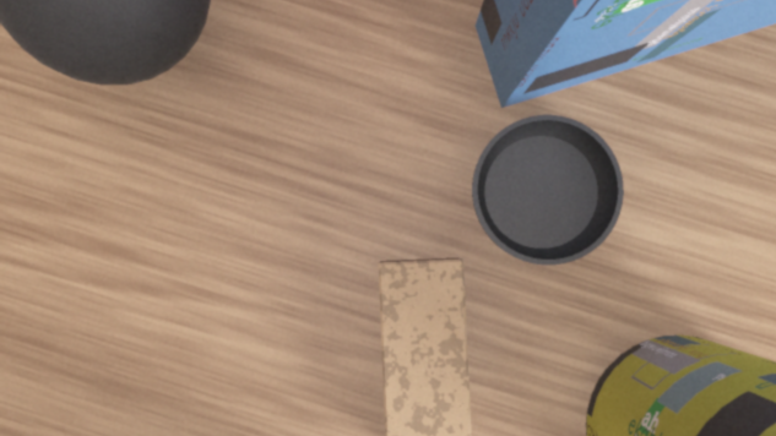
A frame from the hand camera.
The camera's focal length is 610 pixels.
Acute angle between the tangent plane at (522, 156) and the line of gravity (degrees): 90 degrees
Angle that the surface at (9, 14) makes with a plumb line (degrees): 39 degrees
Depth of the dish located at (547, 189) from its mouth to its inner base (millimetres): 10 mm
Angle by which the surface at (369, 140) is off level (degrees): 0 degrees
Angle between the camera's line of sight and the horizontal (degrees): 87 degrees
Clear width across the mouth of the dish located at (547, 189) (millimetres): 49 mm
